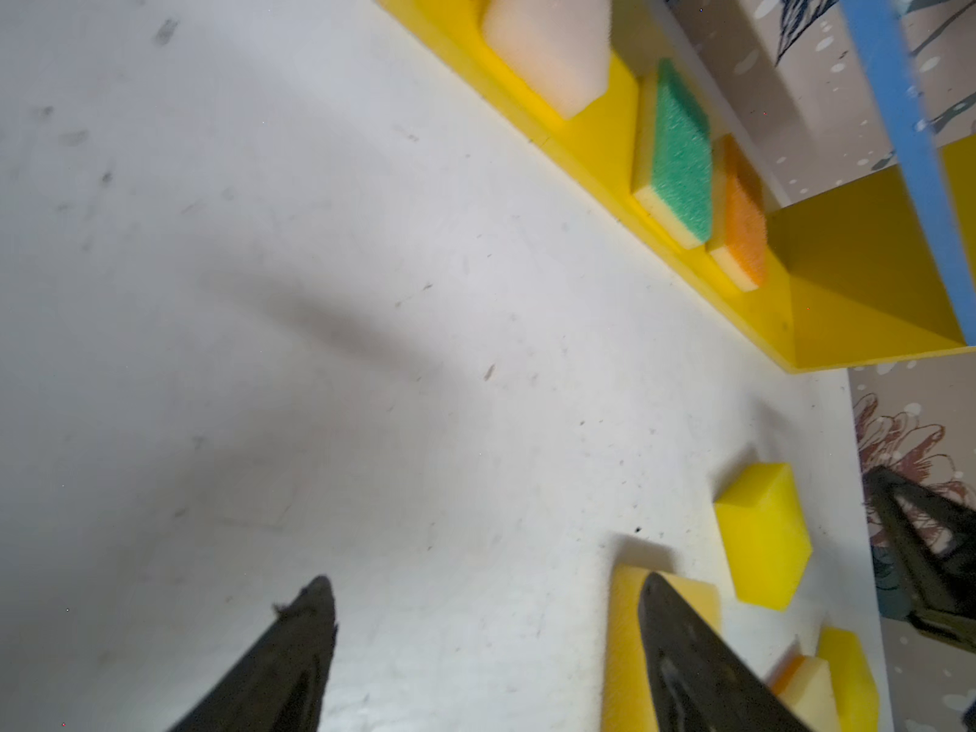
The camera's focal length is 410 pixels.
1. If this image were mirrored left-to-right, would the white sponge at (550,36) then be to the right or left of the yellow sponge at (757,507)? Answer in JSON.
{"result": "right"}
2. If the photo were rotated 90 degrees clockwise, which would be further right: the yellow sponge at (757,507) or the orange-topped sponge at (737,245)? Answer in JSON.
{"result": "the orange-topped sponge"}
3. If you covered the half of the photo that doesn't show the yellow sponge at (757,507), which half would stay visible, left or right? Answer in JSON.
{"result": "right"}
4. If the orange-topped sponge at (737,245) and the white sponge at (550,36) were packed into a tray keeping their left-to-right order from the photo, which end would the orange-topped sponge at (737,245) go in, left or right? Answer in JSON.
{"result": "right"}
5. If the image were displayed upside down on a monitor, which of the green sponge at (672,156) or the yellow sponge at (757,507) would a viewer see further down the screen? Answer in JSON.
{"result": "the green sponge"}
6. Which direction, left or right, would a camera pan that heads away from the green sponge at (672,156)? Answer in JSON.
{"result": "left"}
